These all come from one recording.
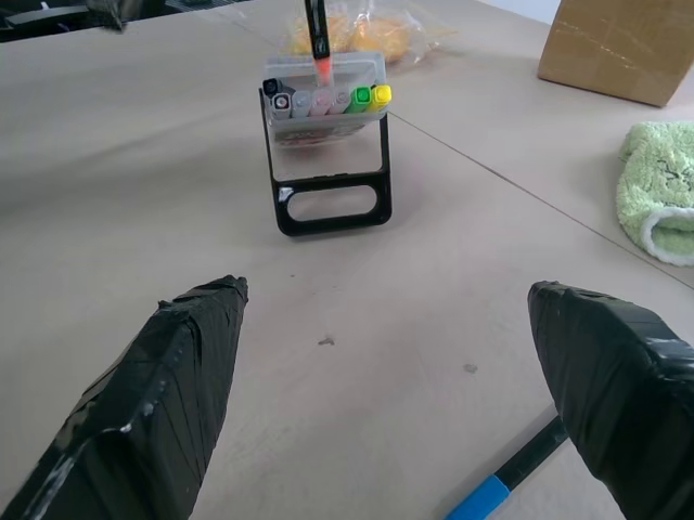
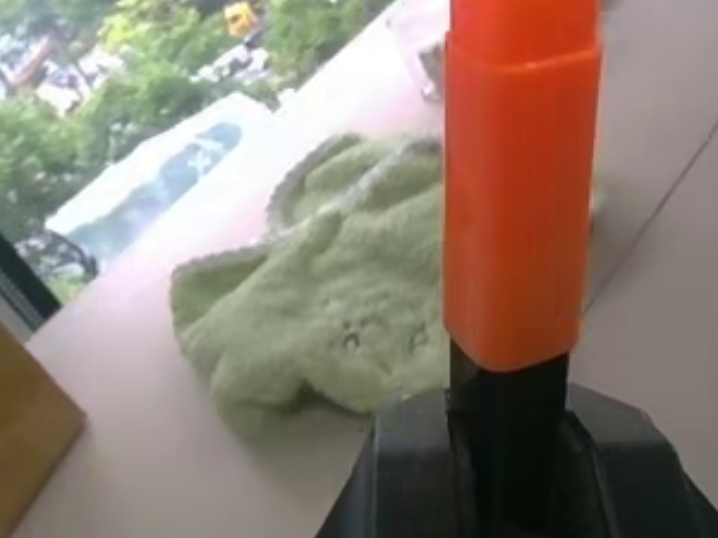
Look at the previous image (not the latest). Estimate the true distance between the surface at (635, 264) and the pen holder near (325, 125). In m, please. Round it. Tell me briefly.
0.20 m
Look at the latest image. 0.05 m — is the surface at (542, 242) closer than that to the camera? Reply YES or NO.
NO
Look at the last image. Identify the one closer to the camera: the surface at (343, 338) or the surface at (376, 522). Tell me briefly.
Pretty sure it's the surface at (376, 522).
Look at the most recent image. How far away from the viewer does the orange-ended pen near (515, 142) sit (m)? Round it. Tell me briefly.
0.07 m.
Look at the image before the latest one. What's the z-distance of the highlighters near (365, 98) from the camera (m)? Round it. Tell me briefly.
Close to 0.24 m.
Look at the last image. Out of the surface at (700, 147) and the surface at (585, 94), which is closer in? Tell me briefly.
the surface at (585, 94)
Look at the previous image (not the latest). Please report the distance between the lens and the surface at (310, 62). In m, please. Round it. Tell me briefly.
The surface at (310, 62) sits about 0.24 m away.
